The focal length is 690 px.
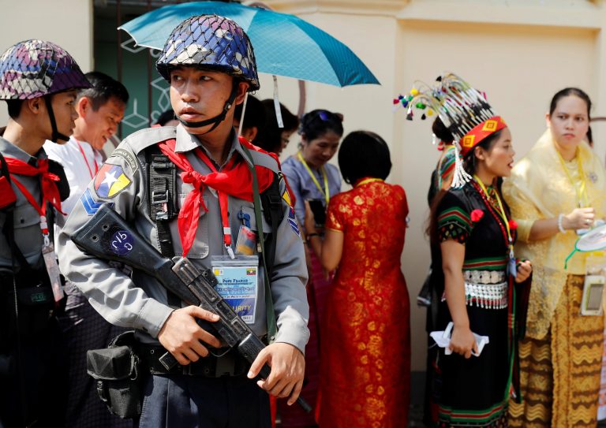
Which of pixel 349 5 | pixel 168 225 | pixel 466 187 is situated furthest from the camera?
pixel 349 5

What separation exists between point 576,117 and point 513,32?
1386 mm

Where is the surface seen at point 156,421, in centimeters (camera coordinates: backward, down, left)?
(-195, 58, 41)

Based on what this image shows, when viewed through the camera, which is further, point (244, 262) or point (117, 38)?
point (117, 38)

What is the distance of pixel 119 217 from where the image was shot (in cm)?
192

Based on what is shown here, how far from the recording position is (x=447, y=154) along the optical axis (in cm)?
411

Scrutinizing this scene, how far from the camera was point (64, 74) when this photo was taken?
2.70m

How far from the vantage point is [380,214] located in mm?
3777

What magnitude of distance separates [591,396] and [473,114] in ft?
5.82

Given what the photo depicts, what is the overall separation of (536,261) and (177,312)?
2.73m

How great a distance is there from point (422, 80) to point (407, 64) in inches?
6.4

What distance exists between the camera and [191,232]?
1.97 meters

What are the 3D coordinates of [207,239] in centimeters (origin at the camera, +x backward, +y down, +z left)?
(-203, 7, 28)

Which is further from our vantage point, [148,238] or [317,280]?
[317,280]

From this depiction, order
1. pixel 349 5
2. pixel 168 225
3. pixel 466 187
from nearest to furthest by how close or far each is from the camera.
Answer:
pixel 168 225, pixel 466 187, pixel 349 5

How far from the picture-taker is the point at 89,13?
15.0 feet

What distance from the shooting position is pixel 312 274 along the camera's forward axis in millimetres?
4309

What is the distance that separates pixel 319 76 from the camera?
10.5 ft

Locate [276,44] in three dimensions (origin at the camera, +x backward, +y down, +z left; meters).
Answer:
(-3.25, -0.79, 0.12)

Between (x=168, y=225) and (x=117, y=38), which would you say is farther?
(x=117, y=38)

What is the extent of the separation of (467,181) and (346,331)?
106cm

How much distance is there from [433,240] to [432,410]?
0.96m

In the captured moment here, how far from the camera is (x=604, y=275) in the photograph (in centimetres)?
404
